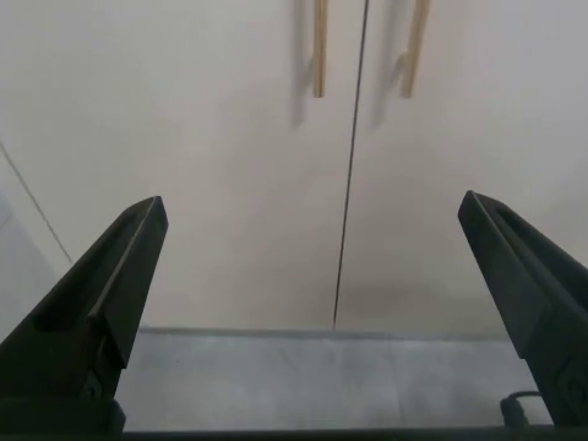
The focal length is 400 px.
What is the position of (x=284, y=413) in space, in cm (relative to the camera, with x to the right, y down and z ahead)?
(-1.8, 35.9, 73.8)

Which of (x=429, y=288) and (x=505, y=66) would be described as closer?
(x=505, y=66)

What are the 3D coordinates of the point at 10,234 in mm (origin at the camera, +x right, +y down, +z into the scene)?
(-363, 18, 499)

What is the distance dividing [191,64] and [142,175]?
15.3cm

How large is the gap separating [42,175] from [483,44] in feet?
1.58

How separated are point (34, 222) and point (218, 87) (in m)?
0.33

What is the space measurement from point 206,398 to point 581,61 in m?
0.76

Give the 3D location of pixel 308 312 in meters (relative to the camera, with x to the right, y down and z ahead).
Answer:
(0.022, 0.154, 0.668)

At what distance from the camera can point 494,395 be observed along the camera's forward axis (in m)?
0.75

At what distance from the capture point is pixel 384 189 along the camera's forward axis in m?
0.47

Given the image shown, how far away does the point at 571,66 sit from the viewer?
362mm

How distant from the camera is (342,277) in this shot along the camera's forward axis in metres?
0.59

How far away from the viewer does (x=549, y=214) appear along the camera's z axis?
1.612 feet

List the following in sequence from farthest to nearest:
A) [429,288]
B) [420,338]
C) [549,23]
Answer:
[420,338]
[429,288]
[549,23]

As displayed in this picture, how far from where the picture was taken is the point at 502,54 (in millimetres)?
355

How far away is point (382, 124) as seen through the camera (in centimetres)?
40.7

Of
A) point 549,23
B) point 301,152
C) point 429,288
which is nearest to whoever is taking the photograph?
point 549,23

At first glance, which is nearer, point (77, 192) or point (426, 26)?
point (426, 26)

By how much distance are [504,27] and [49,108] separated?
0.43 m

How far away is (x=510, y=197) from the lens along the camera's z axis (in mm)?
474

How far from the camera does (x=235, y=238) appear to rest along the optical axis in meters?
0.53

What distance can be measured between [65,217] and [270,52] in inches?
13.59
